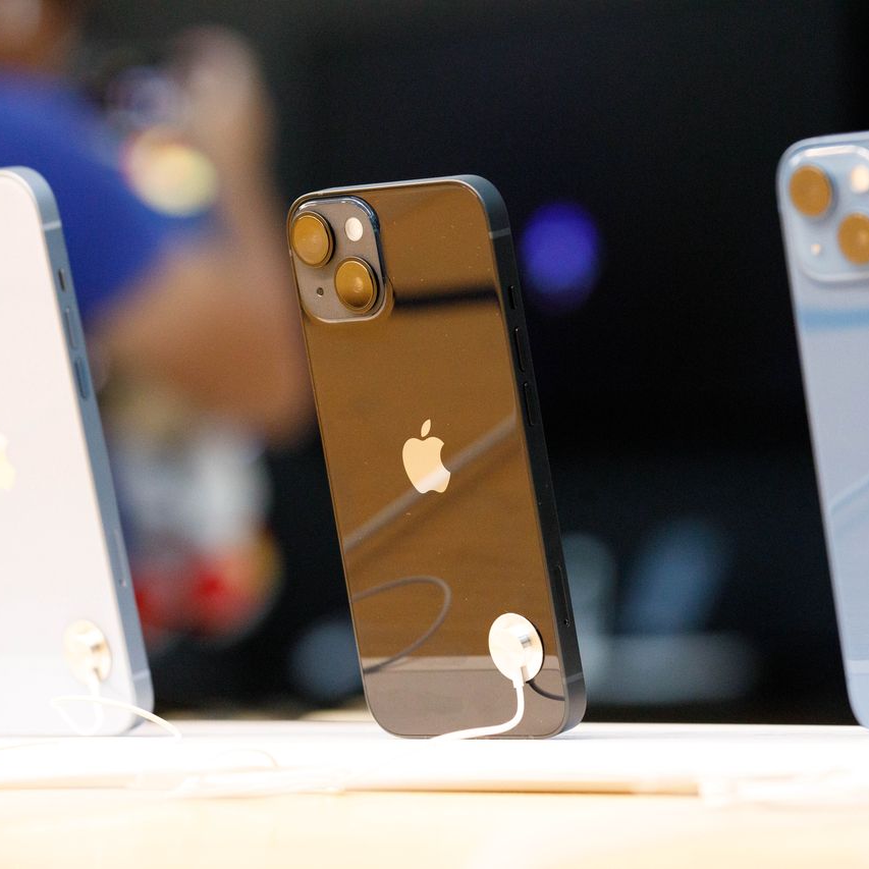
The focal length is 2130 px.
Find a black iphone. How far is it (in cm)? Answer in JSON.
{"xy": [433, 450], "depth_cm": 53.6}
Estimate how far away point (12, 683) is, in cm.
58.9
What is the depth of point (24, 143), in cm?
79.2
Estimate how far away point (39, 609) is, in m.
0.582
